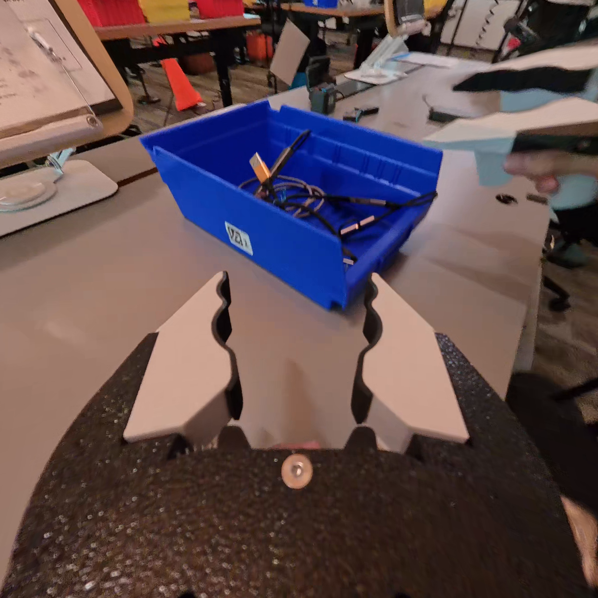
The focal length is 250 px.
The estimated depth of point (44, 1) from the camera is 11 inches.
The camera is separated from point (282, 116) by 15 inches.
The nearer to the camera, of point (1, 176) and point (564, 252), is point (1, 176).
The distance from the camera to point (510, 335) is 10 inches.
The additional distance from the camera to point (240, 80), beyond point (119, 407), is 140 inches.
